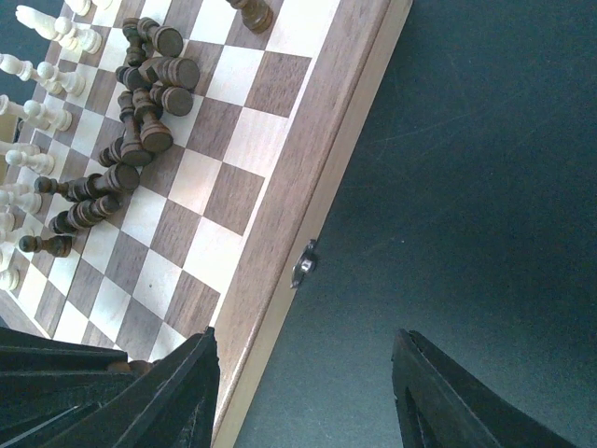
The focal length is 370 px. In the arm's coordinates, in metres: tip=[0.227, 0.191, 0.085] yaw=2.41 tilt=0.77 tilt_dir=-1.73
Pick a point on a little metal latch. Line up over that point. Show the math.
Little metal latch: at (303, 264)
Where the gripper would land: (386, 325)
Error right in the picture ≈ -0.037 m
Error up in the picture ≈ 0.028 m
Picture right, in the arm's axes = (cos(yaw), sin(yaw)) = (cos(2.41), sin(2.41)) = (-0.744, 0.668)
Picture up, in the arm's axes = (-sin(yaw), cos(yaw)) = (-0.668, -0.744)
Move = error right × picture right + error up × picture up = -0.037 × (-0.744, 0.668) + 0.028 × (-0.668, -0.744) = (0.009, -0.046) m
New position = tip + move = (0.227, 0.191) + (0.009, -0.046) = (0.236, 0.145) m
Length of the move = √(0.009² + (-0.046)²) = 0.047 m
Lined up to begin with (within 0.02 m)? 0.047 ≥ 0.02, so no
